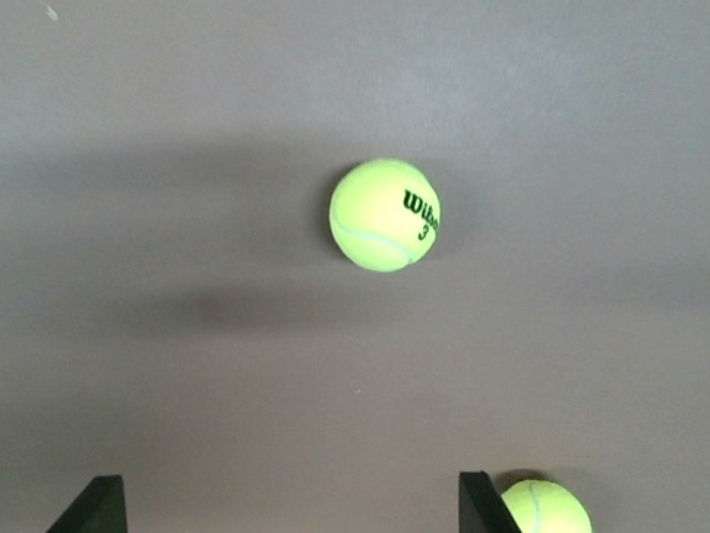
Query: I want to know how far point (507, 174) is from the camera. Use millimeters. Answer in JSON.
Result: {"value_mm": 377}
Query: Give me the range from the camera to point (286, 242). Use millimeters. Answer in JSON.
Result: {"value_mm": 384}
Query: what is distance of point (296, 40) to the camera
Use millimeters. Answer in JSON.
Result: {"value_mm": 353}
